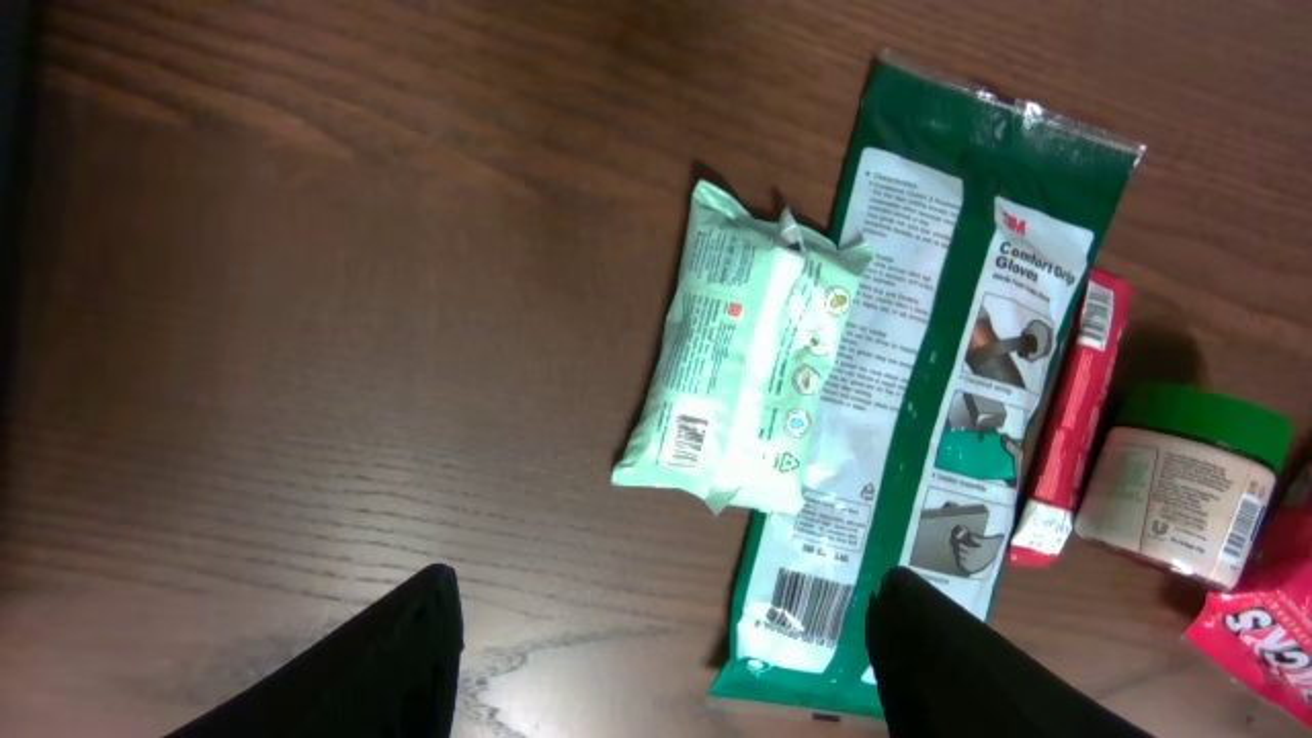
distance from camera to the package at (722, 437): 28 cm
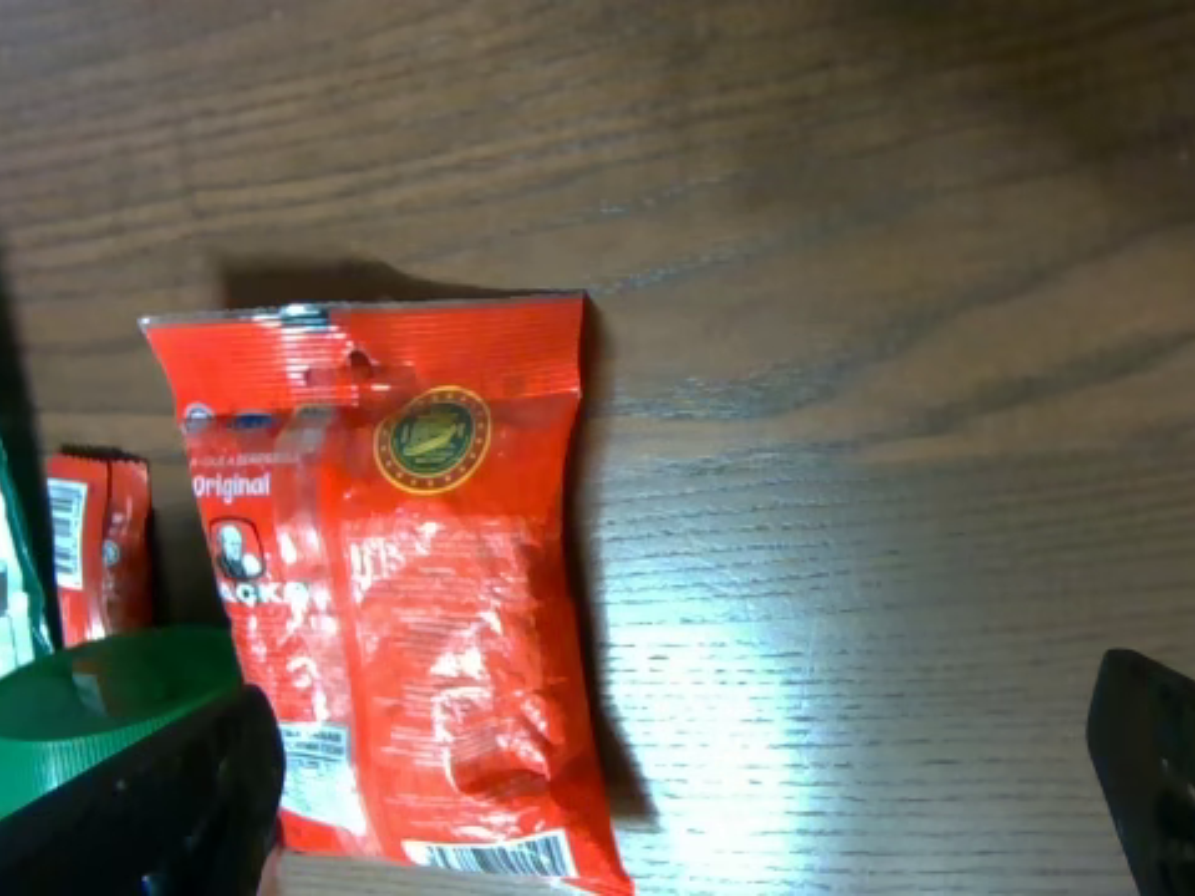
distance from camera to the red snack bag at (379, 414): 20 cm
